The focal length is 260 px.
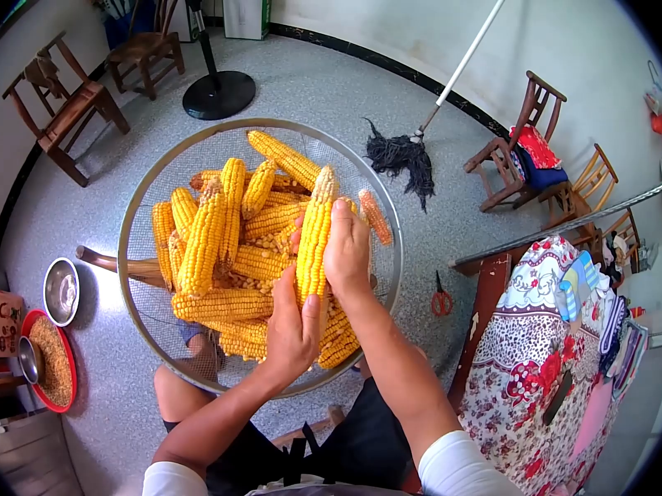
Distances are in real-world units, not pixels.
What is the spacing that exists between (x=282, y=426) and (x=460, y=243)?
102.4cm

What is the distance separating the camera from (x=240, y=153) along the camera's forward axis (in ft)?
3.012

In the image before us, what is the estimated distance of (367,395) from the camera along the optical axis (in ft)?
1.233

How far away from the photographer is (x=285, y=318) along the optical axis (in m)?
0.302

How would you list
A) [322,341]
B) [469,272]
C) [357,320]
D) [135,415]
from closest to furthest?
[357,320] < [322,341] < [135,415] < [469,272]

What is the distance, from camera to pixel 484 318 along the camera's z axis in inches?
27.04

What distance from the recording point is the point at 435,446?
0.225m

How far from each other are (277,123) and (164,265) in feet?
1.155

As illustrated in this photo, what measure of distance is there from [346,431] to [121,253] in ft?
1.710

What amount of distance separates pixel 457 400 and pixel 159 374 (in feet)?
2.651

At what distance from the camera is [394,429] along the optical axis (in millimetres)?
334

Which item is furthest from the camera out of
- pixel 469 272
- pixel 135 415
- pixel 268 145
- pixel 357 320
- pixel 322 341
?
pixel 469 272

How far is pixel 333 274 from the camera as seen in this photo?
0.305 m

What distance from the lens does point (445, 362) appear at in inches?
35.12

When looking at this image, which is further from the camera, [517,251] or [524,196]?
[524,196]

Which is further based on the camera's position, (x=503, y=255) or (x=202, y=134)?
(x=503, y=255)

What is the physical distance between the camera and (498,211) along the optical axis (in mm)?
1156

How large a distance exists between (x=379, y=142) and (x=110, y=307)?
1292 millimetres

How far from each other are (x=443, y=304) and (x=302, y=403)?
0.654 m

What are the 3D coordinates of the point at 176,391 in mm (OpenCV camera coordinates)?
(-228, 216, 284)

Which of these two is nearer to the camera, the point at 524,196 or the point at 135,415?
the point at 135,415

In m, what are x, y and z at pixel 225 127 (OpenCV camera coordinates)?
(-0.208, -0.243, 0.438)

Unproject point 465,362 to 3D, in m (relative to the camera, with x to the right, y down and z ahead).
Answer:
(0.449, 0.376, 0.696)
